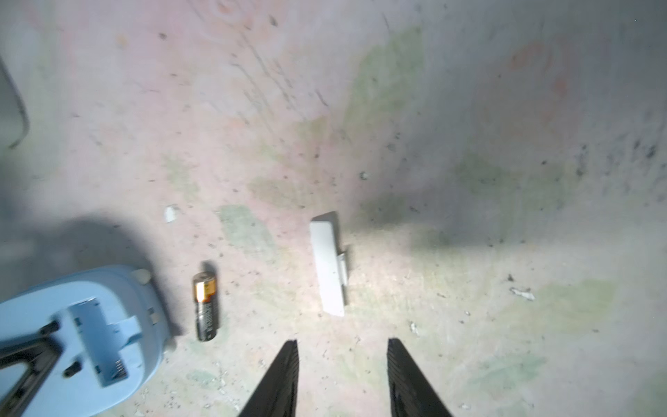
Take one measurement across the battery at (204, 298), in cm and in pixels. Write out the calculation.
Real span ≈ 5.1 cm
Edges: (203, 271), (207, 340)
Apparent span = √((207 - 203)² + (340 - 271)²) = 69 px
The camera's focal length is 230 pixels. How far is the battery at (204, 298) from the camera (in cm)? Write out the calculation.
Depth = focal length · real span / apparent span = 230 · 5.1 / 69 = 17.0 cm
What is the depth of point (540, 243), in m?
0.12
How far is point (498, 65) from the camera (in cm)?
10.3
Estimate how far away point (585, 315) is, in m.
0.12
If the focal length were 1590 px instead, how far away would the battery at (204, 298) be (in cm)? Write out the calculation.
Depth = focal length · real span / apparent span = 1590 · 5.1 / 69 = 117.5 cm
